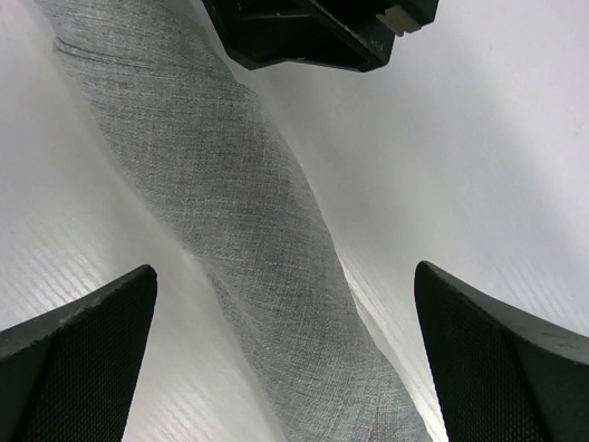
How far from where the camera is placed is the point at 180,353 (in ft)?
0.61

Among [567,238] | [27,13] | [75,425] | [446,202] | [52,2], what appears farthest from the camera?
[567,238]

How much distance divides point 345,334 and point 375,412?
1.26 inches

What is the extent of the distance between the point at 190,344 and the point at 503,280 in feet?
0.53

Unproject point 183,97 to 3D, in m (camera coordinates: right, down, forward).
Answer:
(-0.035, -0.039, 0.137)

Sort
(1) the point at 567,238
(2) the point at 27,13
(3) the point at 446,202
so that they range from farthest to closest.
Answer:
(1) the point at 567,238, (3) the point at 446,202, (2) the point at 27,13

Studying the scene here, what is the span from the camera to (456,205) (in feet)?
0.71

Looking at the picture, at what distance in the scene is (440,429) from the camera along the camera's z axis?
0.748ft

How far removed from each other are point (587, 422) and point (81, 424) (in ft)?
0.31

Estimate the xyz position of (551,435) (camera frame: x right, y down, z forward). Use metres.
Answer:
(0.043, 0.036, 0.073)

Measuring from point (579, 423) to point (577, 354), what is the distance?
0.01 m

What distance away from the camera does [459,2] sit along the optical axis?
7.99 inches

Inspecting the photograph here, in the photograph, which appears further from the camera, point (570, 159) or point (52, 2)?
point (570, 159)

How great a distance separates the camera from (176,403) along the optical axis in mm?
188

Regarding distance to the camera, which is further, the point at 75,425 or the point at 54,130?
the point at 54,130

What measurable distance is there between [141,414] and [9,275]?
7.8 centimetres

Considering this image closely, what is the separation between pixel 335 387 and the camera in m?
0.16

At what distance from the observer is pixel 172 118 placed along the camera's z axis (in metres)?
0.14

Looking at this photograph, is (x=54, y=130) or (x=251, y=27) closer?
(x=251, y=27)

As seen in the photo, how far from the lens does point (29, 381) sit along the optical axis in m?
0.08

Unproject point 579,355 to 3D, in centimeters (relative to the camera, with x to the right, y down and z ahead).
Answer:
(4.9, 2.3, 7.5)

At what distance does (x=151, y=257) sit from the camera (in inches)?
7.01

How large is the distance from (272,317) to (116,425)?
0.201 feet
